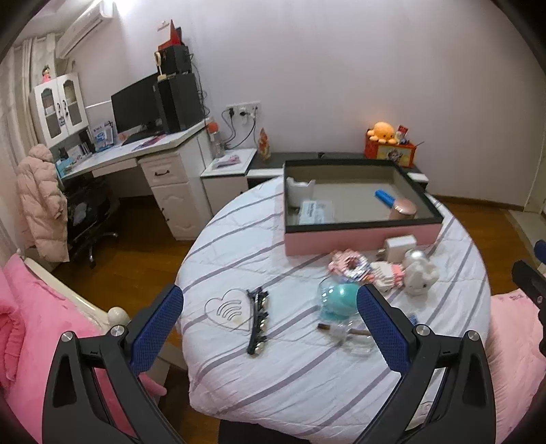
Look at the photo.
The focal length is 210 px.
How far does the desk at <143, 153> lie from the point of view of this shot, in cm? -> 102.2 cm
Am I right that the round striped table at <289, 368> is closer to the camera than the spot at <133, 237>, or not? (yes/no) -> Yes
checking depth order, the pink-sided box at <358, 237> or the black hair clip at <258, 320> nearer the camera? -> The black hair clip
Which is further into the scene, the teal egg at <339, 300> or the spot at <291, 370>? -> The teal egg at <339, 300>
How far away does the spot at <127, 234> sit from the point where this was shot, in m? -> 1.605 m
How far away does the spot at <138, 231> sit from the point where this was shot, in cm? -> 162.4 cm
